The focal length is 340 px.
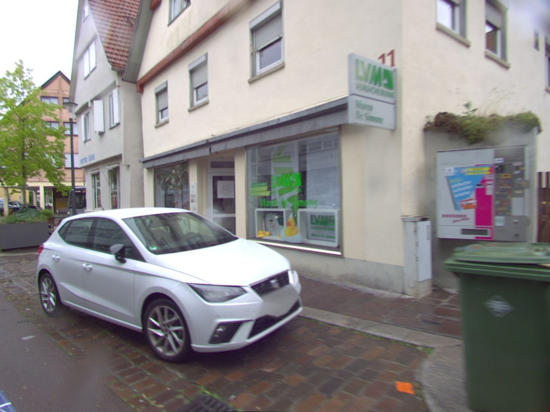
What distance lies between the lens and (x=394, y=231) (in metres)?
5.12

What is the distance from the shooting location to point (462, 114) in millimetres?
5076

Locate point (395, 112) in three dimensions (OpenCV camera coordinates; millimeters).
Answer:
(1693, -1283, 4990)

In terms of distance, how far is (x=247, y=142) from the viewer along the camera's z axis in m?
7.39

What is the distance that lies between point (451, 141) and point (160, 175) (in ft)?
31.0

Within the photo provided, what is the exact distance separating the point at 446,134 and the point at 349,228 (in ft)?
6.36

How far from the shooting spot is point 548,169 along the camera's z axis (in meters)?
4.99

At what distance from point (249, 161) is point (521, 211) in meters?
5.09

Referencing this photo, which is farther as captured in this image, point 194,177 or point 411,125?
point 194,177

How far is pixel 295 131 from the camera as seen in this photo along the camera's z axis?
626 centimetres

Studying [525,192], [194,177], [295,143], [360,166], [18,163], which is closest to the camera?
[525,192]

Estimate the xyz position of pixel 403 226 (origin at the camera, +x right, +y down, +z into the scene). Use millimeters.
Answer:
(1796, 282, 5007)

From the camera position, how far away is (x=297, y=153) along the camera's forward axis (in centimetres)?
726

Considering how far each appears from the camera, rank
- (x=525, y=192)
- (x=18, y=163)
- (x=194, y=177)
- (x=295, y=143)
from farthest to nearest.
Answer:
(x=18, y=163) → (x=194, y=177) → (x=295, y=143) → (x=525, y=192)

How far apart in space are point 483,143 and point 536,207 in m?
1.04

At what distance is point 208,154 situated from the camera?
28.7 feet

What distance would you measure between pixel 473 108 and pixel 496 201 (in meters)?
2.32

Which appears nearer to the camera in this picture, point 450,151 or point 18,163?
point 450,151

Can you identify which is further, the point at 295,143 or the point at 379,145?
the point at 295,143

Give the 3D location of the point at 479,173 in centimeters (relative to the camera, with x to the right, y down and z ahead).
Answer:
(269, -42, 478)

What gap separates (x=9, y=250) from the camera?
36.8ft

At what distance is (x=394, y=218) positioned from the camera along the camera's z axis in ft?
16.7

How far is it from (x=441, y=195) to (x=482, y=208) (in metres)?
0.52
